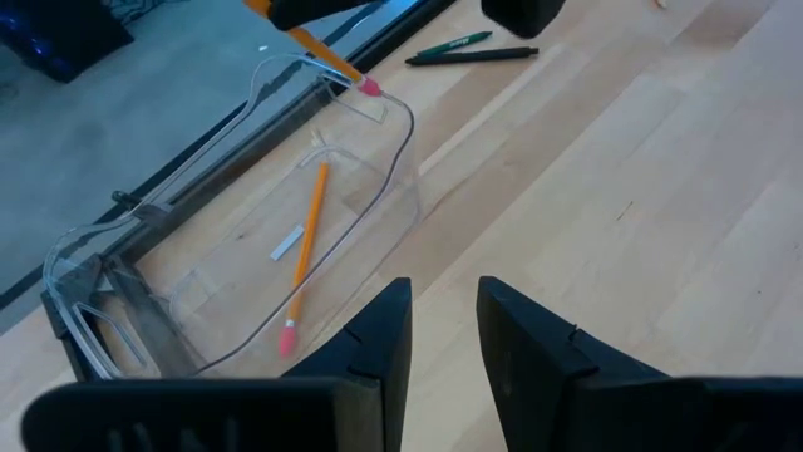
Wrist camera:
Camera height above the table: 315mm
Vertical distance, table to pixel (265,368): 0mm
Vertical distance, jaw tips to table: 210mm
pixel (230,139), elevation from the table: 17mm
